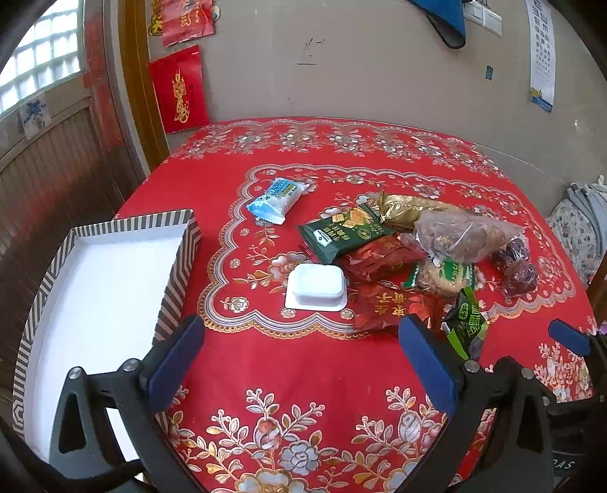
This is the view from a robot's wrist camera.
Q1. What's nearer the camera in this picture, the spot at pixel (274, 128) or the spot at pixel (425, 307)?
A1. The spot at pixel (425, 307)

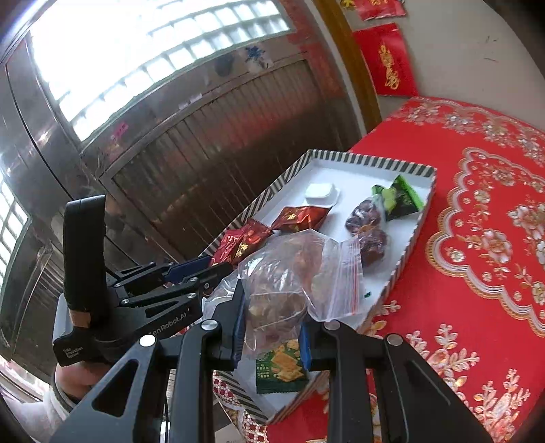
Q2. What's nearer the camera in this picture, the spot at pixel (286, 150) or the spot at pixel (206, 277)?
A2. The spot at pixel (206, 277)

